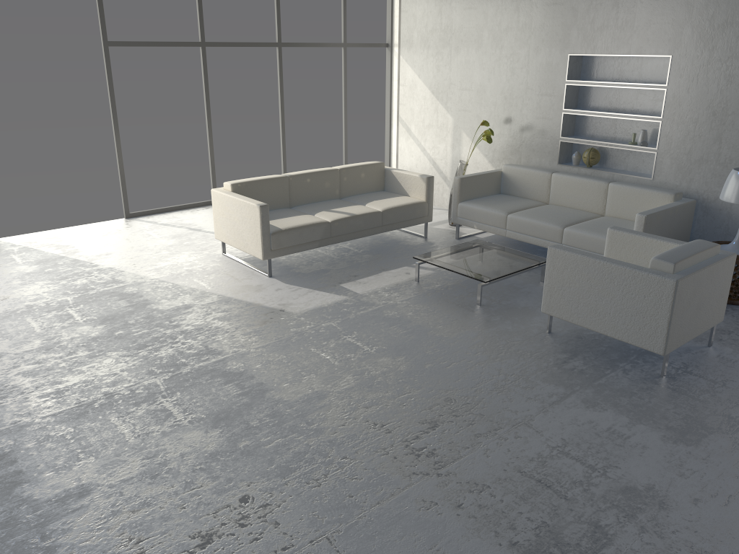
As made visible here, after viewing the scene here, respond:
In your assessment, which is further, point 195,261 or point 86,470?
point 195,261

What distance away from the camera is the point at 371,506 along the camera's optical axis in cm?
255

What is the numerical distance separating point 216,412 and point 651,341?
2.35 m

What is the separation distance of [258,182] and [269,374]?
7.68ft

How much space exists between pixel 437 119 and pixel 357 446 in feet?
16.1

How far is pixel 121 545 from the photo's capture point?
2349mm

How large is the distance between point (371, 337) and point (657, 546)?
6.82ft

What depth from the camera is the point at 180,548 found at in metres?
2.34

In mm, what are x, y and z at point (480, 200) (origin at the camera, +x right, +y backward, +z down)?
(1031, -5956, -709)

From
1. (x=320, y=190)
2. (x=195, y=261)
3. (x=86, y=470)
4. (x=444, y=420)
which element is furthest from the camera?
(x=320, y=190)

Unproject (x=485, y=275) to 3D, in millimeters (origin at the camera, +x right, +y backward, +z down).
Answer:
(827, -4571, -8)

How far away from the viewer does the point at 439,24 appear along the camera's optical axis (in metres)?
6.75

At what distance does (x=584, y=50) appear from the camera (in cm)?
557

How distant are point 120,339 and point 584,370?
2.80m

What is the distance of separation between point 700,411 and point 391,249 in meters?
3.10

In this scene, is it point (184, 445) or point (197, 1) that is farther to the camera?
point (197, 1)

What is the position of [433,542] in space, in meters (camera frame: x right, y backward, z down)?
(0.24, -2.37, 0.98)

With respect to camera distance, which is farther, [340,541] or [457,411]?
[457,411]

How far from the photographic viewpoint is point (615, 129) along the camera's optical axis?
5.74m

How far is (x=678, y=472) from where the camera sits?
2.77 metres

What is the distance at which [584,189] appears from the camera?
18.4 ft

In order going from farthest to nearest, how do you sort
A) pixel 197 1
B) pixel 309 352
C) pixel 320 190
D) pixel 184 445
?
pixel 197 1 > pixel 320 190 > pixel 309 352 > pixel 184 445

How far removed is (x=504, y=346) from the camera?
392 centimetres
